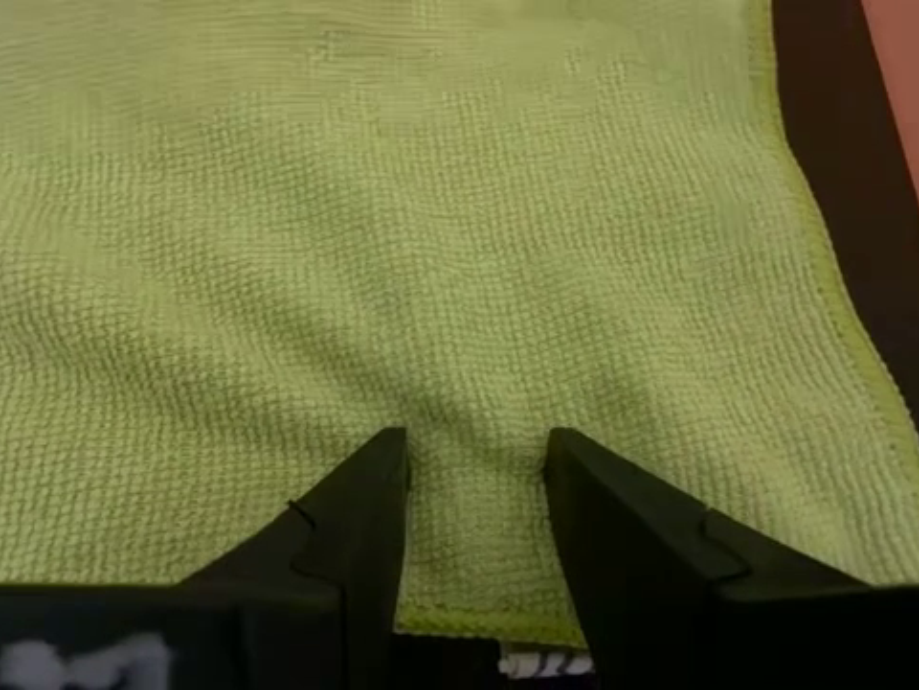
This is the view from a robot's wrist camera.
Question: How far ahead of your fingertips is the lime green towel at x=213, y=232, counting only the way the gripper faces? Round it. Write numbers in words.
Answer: Two centimetres.

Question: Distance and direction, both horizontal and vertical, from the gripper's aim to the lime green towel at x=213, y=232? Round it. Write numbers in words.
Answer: Left: five centimetres / up: three centimetres.

